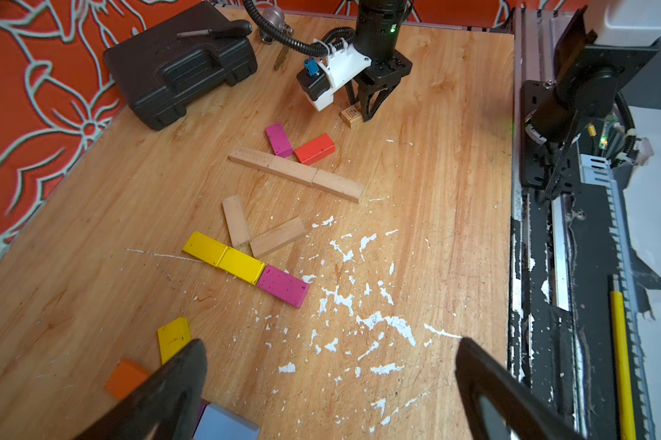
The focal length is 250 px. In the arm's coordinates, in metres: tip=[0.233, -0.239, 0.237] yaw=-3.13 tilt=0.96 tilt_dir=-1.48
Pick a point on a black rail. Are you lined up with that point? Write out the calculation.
Black rail: pixel (542, 302)
Spot straight below the gripper: (351, 350)
Gap right in the picture ≈ 0.224 m
Gap up in the picture ≈ 0.045 m
Picture right, in the arm's axes = (cos(yaw), sin(yaw)) = (cos(-3.13), sin(-3.13)) = (-1.000, -0.012)
Picture up, in the arm's axes = (-sin(yaw), cos(yaw)) = (0.012, -1.000)
Move = gap right × picture right + gap up × picture up = 0.224 × (-1.000, -0.012) + 0.045 × (0.012, -1.000) = (-0.223, -0.048) m
New position = tip + move = (0.233, -0.239) + (-0.223, -0.048) = (0.010, -0.287) m
Distance to move = √((-0.223)² + (-0.048)²) = 0.228 m
Lined up (within 0.02 m)? 0.228 ≥ 0.02, so no
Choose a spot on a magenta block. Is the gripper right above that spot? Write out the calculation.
Magenta block: pixel (279, 140)
Spot straight below the gripper: (351, 350)
Gap right in the picture ≈ -0.106 m
Gap up in the picture ≈ 0.287 m
Picture right, in the arm's axes = (cos(yaw), sin(yaw)) = (cos(-3.13), sin(-3.13)) = (-1.000, -0.012)
Picture up, in the arm's axes = (-sin(yaw), cos(yaw)) = (0.012, -1.000)
Move = gap right × picture right + gap up × picture up = -0.106 × (-1.000, -0.012) + 0.287 × (0.012, -1.000) = (0.109, -0.286) m
New position = tip + move = (0.233, -0.239) + (0.109, -0.286) = (0.342, -0.525) m
Distance to move = √(0.109² + (-0.286)²) = 0.306 m
Lined up (within 0.02 m)? 0.306 ≥ 0.02, so no
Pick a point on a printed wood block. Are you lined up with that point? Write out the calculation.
Printed wood block: pixel (351, 116)
Spot straight below the gripper: (351, 350)
Gap right in the picture ≈ 0.014 m
Gap up in the picture ≈ 0.330 m
Picture right, in the arm's axes = (cos(yaw), sin(yaw)) = (cos(-3.13), sin(-3.13)) = (-1.000, -0.012)
Picture up, in the arm's axes = (-sin(yaw), cos(yaw)) = (0.012, -1.000)
Move = gap right × picture right + gap up × picture up = 0.014 × (-1.000, -0.012) + 0.330 × (0.012, -1.000) = (-0.010, -0.330) m
New position = tip + move = (0.233, -0.239) + (-0.010, -0.330) = (0.223, -0.569) m
Distance to move = √((-0.010)² + (-0.330)²) = 0.330 m
Lined up (within 0.02 m)? 0.330 ≥ 0.02, so no
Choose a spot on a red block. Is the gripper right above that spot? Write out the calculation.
Red block: pixel (315, 148)
Spot straight below the gripper: (351, 350)
Gap right in the picture ≈ -0.046 m
Gap up in the picture ≈ 0.267 m
Picture right, in the arm's axes = (cos(yaw), sin(yaw)) = (cos(-3.13), sin(-3.13)) = (-1.000, -0.012)
Picture up, in the arm's axes = (-sin(yaw), cos(yaw)) = (0.012, -1.000)
Move = gap right × picture right + gap up × picture up = -0.046 × (-1.000, -0.012) + 0.267 × (0.012, -1.000) = (0.049, -0.266) m
New position = tip + move = (0.233, -0.239) + (0.049, -0.266) = (0.282, -0.505) m
Distance to move = √(0.049² + (-0.266)²) = 0.270 m
Lined up (within 0.02 m)? 0.270 ≥ 0.02, so no
